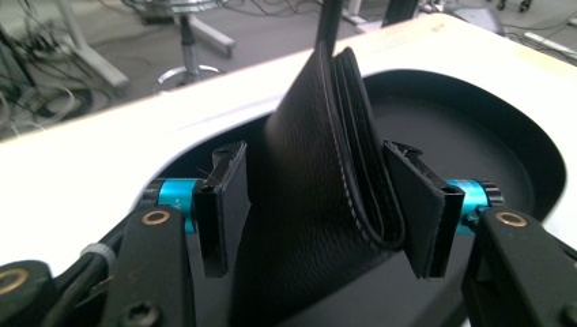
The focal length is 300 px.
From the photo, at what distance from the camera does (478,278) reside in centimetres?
7.2

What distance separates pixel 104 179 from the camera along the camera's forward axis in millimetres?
189

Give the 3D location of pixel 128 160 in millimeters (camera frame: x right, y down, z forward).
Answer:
(-110, -2, 202)

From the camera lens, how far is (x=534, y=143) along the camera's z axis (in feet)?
0.719

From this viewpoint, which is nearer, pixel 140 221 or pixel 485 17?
pixel 140 221

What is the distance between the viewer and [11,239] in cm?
15.8

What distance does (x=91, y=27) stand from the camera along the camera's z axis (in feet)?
5.272

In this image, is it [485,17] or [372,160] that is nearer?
[372,160]

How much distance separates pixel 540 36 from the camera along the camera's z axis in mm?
2346

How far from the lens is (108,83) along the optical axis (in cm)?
126.8

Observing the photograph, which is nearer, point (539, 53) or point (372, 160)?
point (372, 160)

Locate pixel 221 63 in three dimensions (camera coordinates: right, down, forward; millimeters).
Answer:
(-341, -506, 1490)

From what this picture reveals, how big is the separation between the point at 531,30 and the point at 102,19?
315.8 centimetres

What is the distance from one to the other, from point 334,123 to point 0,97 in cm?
143.9

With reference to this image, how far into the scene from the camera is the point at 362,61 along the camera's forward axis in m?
0.327

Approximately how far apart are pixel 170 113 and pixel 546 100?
0.374 m

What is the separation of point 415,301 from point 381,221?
9.0 centimetres

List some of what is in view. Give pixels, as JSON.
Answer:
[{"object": "folded black strap", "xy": [327, 170]}]
